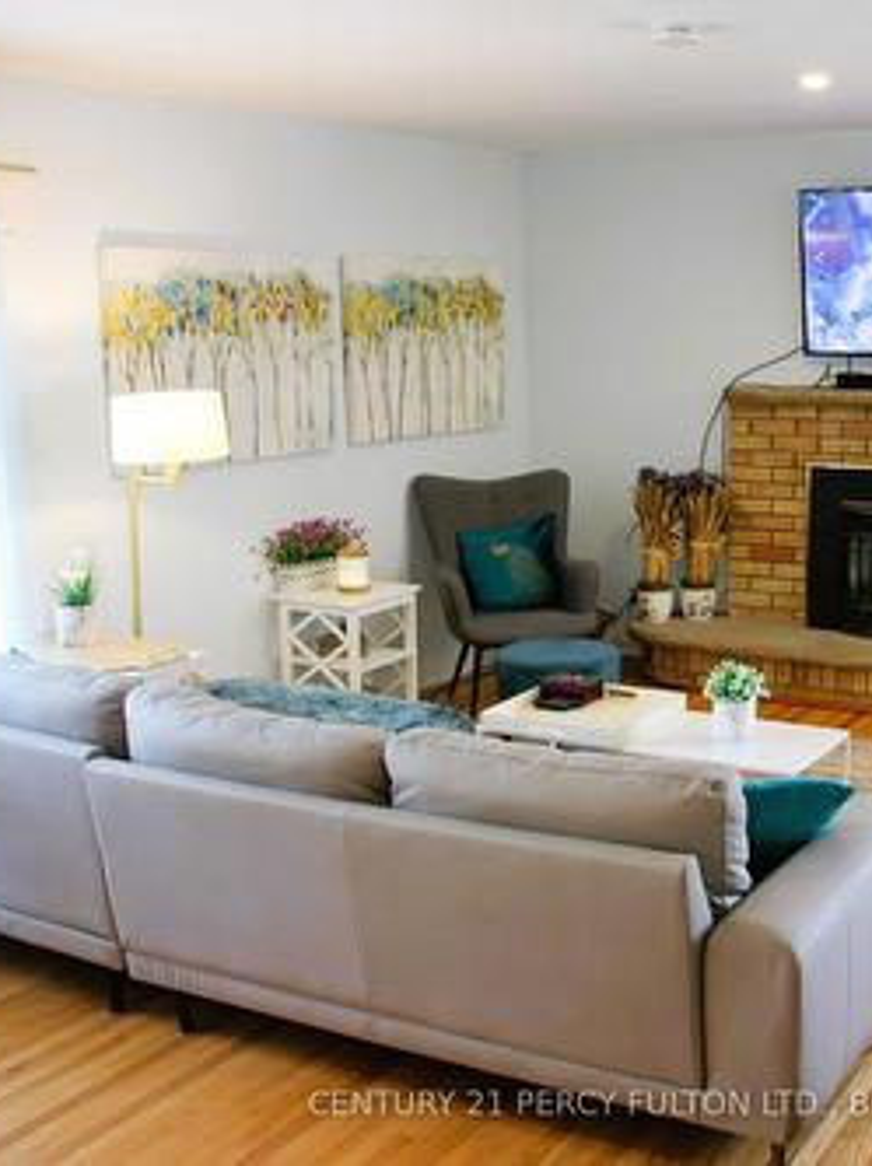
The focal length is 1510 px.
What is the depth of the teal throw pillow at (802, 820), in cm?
311.3
